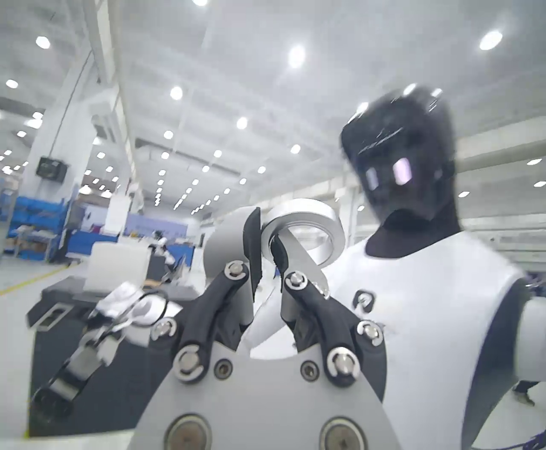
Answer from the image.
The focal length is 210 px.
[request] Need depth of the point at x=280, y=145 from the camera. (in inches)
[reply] ~234.4 inches.
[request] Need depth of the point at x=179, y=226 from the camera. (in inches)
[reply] ~285.5 inches.
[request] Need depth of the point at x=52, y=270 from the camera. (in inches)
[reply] ~171.5 inches.
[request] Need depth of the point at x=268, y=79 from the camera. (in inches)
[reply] ~162.4 inches.
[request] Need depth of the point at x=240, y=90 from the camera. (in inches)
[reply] ~175.0 inches.
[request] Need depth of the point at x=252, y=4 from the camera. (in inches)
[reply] ~116.8 inches.
